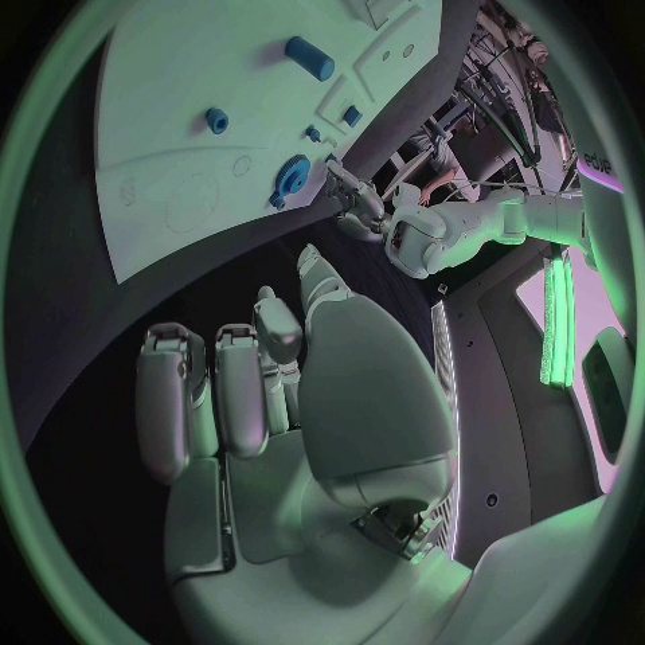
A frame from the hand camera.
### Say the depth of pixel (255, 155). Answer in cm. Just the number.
16.1

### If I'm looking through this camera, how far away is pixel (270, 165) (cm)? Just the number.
19.3

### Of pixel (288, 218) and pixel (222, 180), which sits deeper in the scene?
pixel (288, 218)

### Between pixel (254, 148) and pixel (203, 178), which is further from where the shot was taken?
pixel (254, 148)

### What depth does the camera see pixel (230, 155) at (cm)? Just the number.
13.5

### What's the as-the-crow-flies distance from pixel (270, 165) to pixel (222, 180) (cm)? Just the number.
7.1

